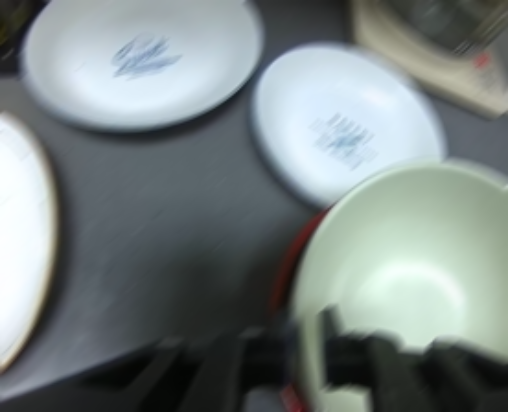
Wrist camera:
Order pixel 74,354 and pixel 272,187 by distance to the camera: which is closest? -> Pixel 74,354
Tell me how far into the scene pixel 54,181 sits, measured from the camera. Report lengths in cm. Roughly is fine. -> 25 cm
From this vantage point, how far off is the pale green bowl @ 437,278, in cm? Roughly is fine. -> 20 cm
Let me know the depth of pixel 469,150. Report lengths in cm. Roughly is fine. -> 36 cm
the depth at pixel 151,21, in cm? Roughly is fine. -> 31 cm
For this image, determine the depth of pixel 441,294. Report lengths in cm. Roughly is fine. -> 20 cm
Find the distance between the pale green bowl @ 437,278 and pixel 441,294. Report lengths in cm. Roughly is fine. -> 1 cm
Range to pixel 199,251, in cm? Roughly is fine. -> 26 cm
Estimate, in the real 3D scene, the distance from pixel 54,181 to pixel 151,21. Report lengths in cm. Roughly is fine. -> 17 cm
